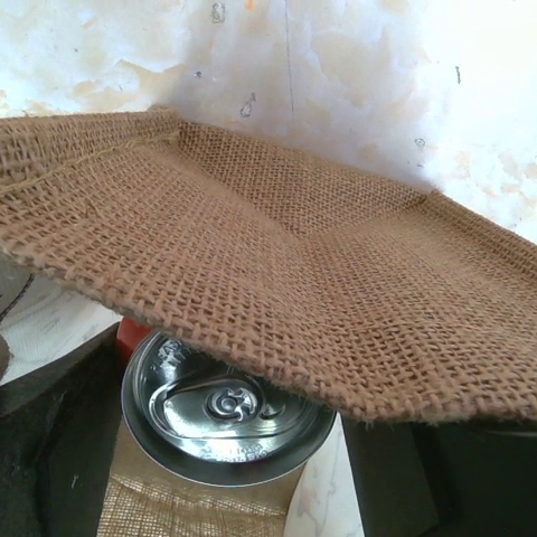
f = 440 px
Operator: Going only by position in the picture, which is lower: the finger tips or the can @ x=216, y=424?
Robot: The can @ x=216, y=424 is lower in the picture.
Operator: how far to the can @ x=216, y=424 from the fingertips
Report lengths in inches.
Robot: Distance is 1.6 inches.
